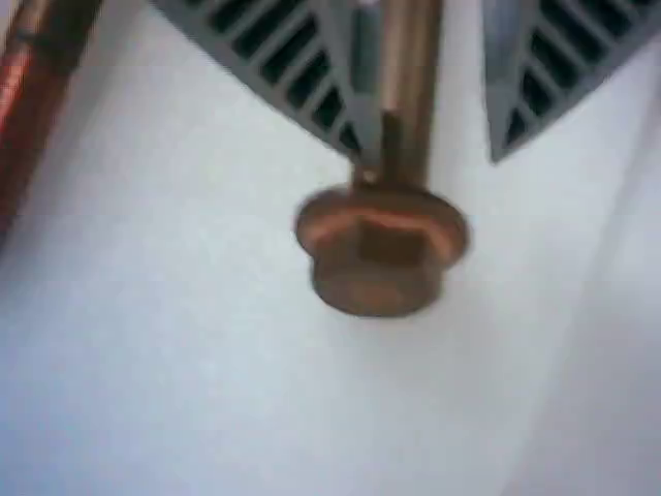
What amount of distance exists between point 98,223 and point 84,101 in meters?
0.037

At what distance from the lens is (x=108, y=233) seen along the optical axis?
149mm

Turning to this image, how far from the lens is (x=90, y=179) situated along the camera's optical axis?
5.61 inches

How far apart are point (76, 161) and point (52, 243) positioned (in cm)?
3.0

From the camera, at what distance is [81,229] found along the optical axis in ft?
0.489

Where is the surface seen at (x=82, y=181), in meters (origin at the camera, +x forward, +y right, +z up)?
(0.143, -0.076, 0.020)

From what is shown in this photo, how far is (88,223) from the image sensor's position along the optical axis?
148 mm

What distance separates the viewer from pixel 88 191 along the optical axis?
0.144 m

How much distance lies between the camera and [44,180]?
143 millimetres

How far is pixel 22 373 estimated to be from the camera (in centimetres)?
17.3

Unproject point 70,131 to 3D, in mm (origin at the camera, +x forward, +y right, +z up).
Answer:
(137, -76, 34)

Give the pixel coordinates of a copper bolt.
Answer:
(380, 248)

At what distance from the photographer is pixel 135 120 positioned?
0.135 metres
